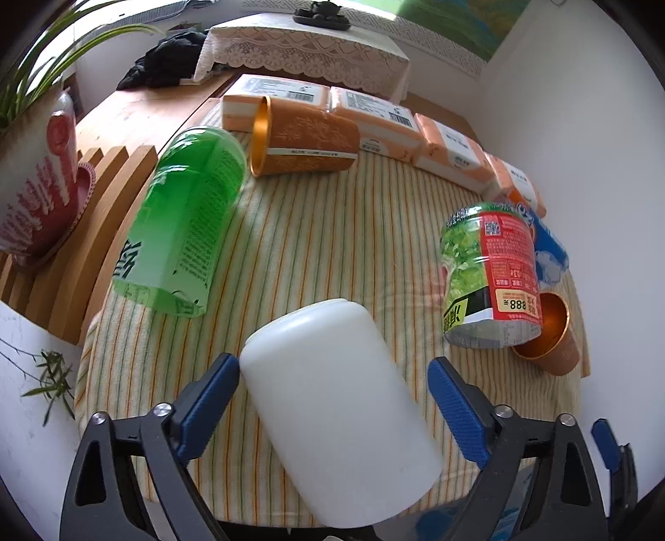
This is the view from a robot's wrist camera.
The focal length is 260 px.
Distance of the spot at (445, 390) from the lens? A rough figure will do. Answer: ~92 millimetres
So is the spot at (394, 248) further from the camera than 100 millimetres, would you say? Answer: yes
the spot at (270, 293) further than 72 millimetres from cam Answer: yes
